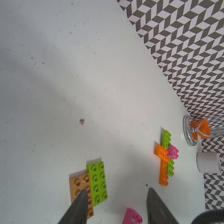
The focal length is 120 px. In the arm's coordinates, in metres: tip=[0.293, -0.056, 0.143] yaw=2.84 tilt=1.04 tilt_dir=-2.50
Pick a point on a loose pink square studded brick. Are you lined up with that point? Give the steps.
Loose pink square studded brick: at (131, 216)
Spot straight below the gripper: (48, 176)
Gap right in the picture ≈ 0.170 m
Gap up in the picture ≈ -0.082 m
Picture right, in the arm's axes = (cos(yaw), sin(yaw)) = (cos(2.84), sin(2.84)) = (-0.955, 0.297)
Picture up, in the arm's axes = (-sin(yaw), cos(yaw)) = (-0.297, -0.955)
Move = gap right × picture right + gap up × picture up = 0.170 × (-0.955, 0.297) + (-0.082) × (-0.297, -0.955) = (-0.138, 0.129) m
Goal = tip + move = (0.293, -0.056) + (-0.138, 0.129) = (0.155, 0.073) m
Distance to move = √((-0.138)² + 0.129²) = 0.189 m
Lined up (within 0.02 m)? 0.189 ≥ 0.02, so no
